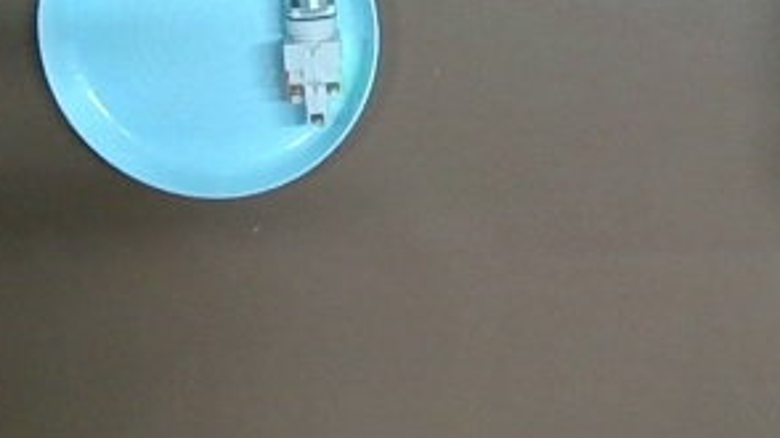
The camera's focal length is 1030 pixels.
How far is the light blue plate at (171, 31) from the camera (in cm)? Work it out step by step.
Real size ~ 18.6 cm
Opposite edges: (38, 31), (378, 31)
Apparent size = 378 - 38 = 340 px
Distance = focal length * real size / apparent size = 1030 * 18.6 / 340 = 56.3 cm
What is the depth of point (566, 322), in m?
0.618
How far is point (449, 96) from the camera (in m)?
0.583
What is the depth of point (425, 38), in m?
0.575
